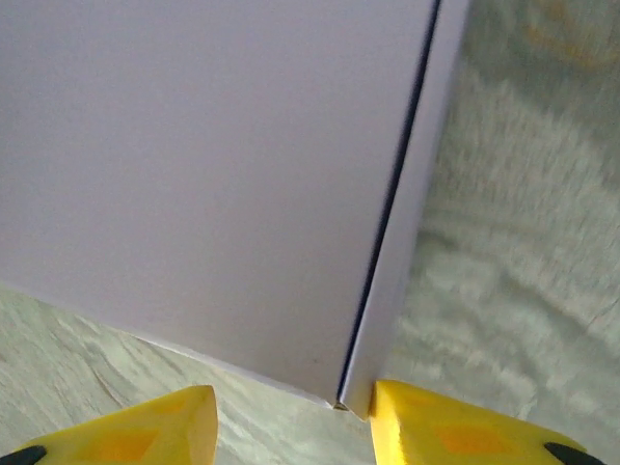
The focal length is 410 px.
(1) Work out whether, in its camera frame, the gripper shifts up or down to point straight at the box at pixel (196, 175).
Solution: The gripper should go up.
(2) If the gripper were to line up with the box, would it shift left or right?
Solution: Going by the photo, left.
